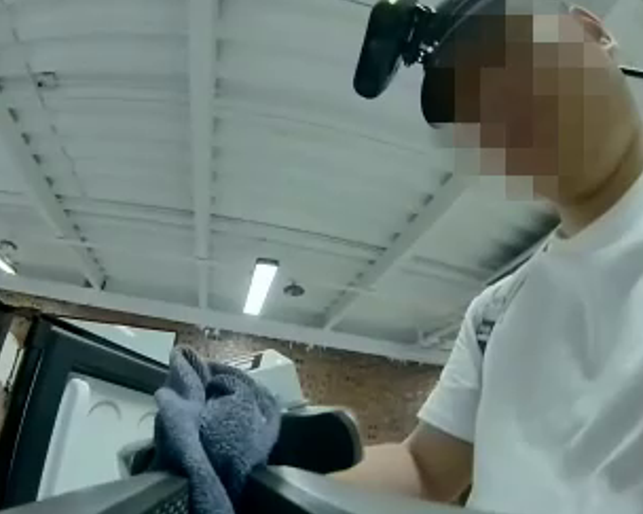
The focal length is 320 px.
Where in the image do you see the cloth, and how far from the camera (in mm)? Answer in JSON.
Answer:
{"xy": [218, 468], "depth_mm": 85}

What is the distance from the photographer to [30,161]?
1859mm

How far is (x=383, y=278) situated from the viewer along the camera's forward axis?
123.14 inches

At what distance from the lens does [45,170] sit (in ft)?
6.619

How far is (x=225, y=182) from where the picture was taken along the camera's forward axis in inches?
92.88

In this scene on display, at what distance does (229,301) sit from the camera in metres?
3.927

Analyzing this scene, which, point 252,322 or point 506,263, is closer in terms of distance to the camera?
point 506,263

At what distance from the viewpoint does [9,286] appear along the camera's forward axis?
108.35 inches

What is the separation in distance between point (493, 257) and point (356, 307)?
1555mm

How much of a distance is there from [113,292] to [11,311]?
159.41 inches

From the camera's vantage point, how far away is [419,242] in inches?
104.56

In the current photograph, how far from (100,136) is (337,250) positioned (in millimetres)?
2207

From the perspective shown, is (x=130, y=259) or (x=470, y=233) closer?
(x=470, y=233)

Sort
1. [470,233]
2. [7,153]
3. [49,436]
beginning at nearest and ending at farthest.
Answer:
[49,436]
[7,153]
[470,233]

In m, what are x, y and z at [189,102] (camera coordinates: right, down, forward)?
(-0.743, -0.976, 1.779)

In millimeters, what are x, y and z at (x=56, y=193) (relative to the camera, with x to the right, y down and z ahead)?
(-2351, -691, 2263)

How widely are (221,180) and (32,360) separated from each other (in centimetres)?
233.3

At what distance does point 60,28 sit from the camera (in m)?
1.211
